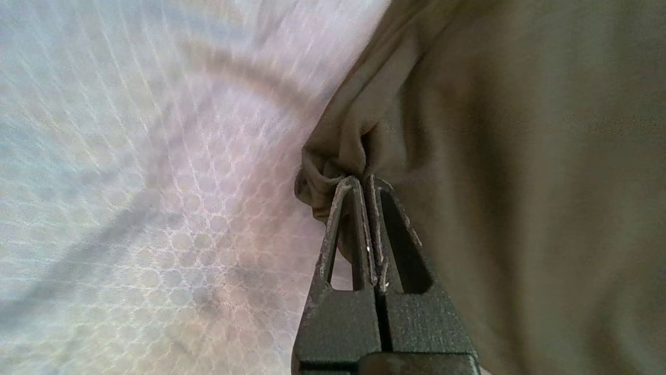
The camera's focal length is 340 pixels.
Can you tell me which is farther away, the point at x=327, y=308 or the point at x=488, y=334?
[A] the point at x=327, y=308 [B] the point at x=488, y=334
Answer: [B] the point at x=488, y=334
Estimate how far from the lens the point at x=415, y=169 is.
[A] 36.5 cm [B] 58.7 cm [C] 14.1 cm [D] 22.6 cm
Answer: [C] 14.1 cm
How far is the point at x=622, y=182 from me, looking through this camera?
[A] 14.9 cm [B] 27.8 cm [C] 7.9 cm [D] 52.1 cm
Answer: [A] 14.9 cm
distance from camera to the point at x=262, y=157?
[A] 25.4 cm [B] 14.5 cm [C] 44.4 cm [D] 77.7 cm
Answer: [B] 14.5 cm
